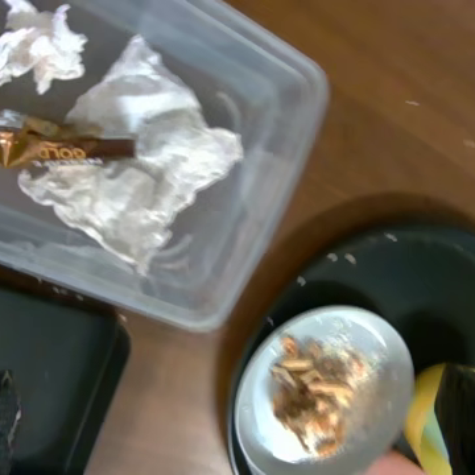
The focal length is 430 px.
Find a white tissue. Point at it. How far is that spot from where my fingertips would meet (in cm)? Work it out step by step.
Where the fingertips would meet: pixel (227, 390), depth ≈ 9.5 cm
White tissue: pixel (118, 199), depth ≈ 32.4 cm
Ahead = object depth − fingertip depth = 32.4 − 9.5 = 22.9 cm
Right of the fingertips ≈ -8.5 cm
Down from the fingertips ≈ -6.3 cm
Total distance = √(ahead² + right² + down²) = √(22.9² + (-8.5)² + (-6.3)²) = 25.2 cm
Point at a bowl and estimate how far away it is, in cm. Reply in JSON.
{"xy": [341, 325], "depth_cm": 40.8}
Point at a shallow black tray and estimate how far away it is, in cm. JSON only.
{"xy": [425, 275], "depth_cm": 42.9}
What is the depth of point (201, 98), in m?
0.338
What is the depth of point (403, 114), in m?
0.396
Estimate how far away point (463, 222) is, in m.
0.435
